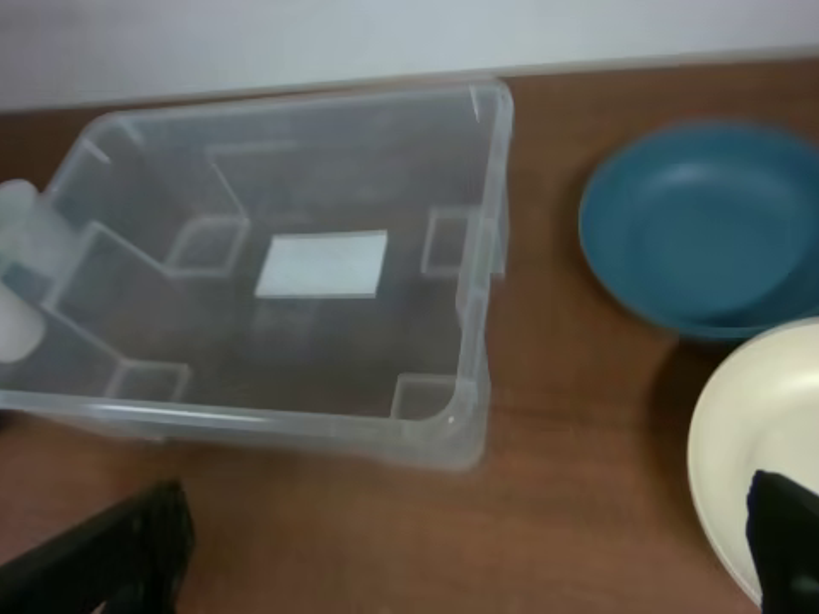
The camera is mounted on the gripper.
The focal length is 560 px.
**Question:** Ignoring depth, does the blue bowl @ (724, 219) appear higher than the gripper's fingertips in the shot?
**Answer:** yes

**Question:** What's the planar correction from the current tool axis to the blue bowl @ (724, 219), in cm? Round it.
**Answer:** 22 cm right; 6 cm down

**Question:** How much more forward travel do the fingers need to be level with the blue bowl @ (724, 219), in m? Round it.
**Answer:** 0.38 m

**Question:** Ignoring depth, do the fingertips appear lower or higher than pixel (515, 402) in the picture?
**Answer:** lower

